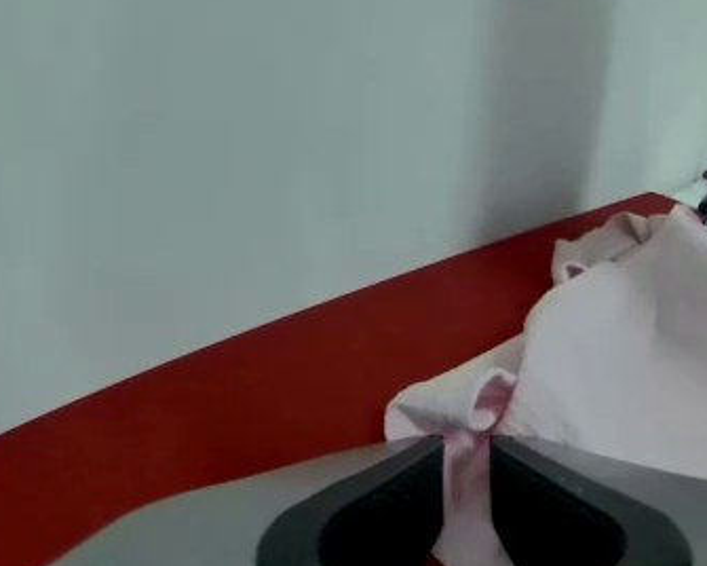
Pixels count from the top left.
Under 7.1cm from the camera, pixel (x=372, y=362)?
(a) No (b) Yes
(a) No
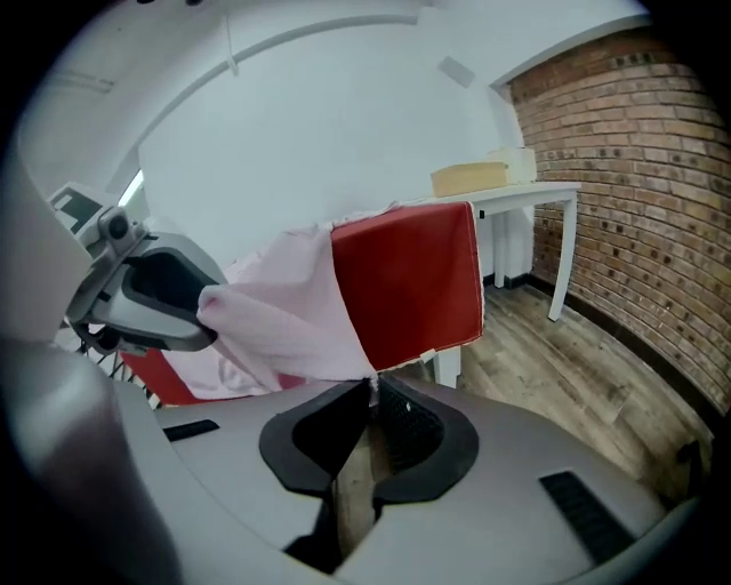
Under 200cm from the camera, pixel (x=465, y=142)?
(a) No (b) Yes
(b) Yes
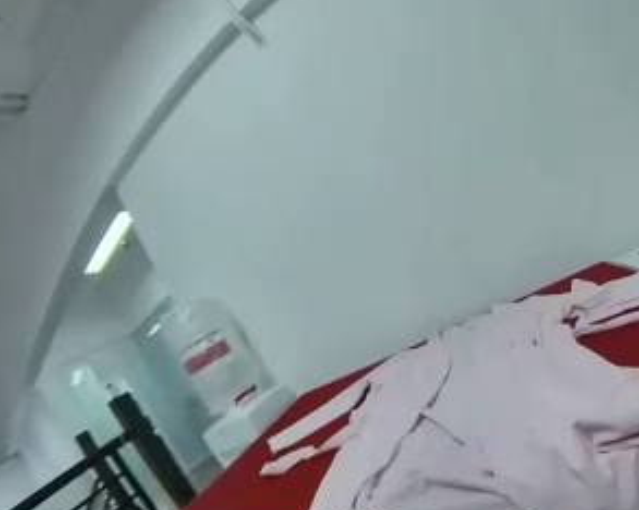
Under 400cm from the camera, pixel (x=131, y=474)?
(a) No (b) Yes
(b) Yes
